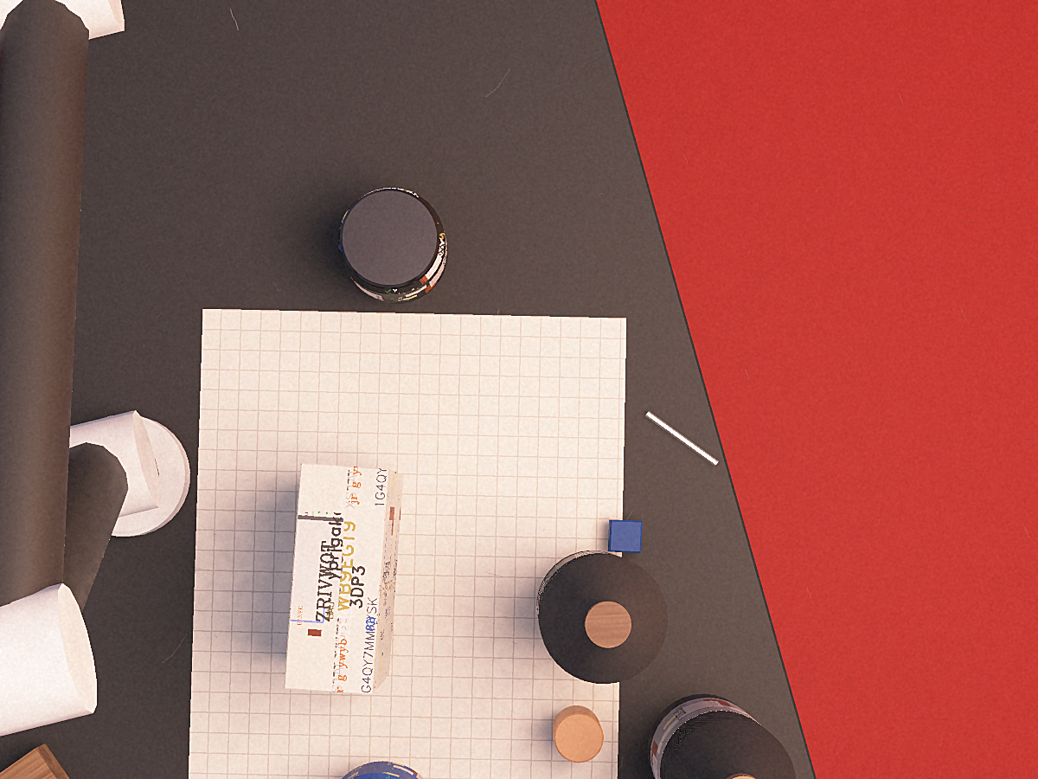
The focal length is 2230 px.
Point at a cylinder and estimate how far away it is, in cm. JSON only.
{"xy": [577, 734], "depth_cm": 168.3}
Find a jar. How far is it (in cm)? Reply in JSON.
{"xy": [393, 245], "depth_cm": 167.5}
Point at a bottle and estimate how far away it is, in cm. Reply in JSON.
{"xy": [601, 616], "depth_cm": 144.8}
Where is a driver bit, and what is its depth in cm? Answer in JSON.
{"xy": [682, 438], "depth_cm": 176.2}
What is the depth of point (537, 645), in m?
1.756
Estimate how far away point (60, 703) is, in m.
1.189
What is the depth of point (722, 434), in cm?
271.3
